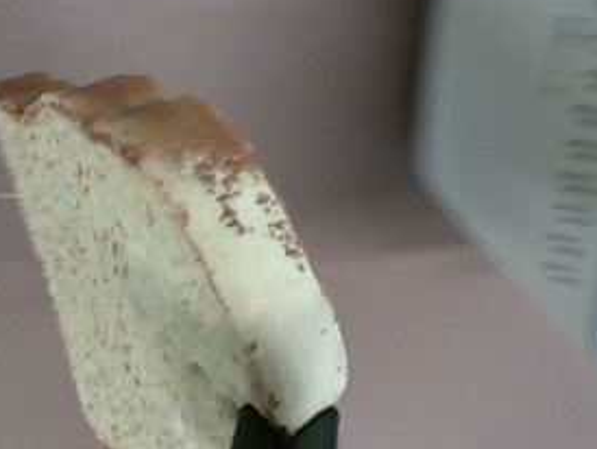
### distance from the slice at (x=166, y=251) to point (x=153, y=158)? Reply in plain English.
In the real scene, the slice at (x=166, y=251) and point (x=153, y=158) are separated by 2 cm, point to point.

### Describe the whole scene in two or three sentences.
A piece of pale bread with a brown crust and small brown flecks is at the tips of a black gripper. Behind it is a plain pinkish surface. On the right is a blurry, light grey or white object with rows of short dark marks.

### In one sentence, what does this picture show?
The picture shows a piece of bread with a brown crust at the black tips of a gripper, with a blurry pale object off to the right.

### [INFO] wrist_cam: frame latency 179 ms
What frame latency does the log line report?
179 ms

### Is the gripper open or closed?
Nearly closed, on the bread

